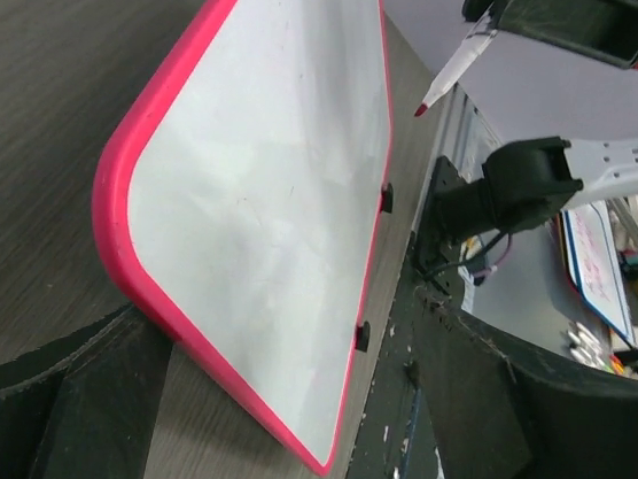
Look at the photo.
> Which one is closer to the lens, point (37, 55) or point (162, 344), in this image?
Closer: point (162, 344)
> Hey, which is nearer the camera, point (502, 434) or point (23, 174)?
Point (502, 434), by the look of it.
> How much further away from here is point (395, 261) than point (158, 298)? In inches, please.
That's about 13.8 in.
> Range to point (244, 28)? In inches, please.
About 6.4 in.
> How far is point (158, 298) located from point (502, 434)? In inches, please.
That's roughly 3.5 in.
